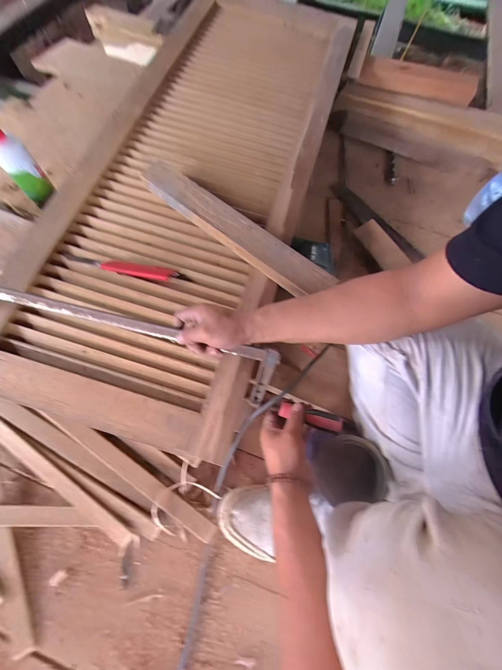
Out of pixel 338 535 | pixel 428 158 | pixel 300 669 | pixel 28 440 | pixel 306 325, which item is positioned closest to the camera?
pixel 300 669

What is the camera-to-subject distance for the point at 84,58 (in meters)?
0.964

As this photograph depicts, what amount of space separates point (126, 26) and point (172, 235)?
1039mm

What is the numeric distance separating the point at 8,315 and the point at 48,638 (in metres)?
0.530

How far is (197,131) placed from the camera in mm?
647

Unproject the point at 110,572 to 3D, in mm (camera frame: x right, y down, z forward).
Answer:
(-239, 404, 443)

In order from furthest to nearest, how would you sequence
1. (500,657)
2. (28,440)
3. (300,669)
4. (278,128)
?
(278,128) > (28,440) > (300,669) > (500,657)

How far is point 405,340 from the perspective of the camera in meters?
0.369

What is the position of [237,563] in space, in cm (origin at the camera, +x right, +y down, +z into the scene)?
(-2.4, 40.3, 45.9)

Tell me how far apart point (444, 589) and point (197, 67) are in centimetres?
107.3

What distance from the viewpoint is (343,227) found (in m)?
0.720

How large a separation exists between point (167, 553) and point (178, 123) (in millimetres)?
930

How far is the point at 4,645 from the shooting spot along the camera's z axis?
0.404 m

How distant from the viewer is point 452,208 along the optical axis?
0.794m

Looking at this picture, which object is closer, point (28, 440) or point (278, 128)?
point (28, 440)

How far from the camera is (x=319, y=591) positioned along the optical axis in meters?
0.255

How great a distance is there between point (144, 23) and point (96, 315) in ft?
3.893

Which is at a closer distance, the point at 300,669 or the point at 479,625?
the point at 479,625

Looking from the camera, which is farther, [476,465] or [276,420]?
[276,420]

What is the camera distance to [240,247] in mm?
496

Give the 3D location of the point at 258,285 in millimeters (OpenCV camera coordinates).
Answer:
(15, -98, 517)

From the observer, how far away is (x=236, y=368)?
17.63 inches

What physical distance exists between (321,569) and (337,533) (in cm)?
3.7
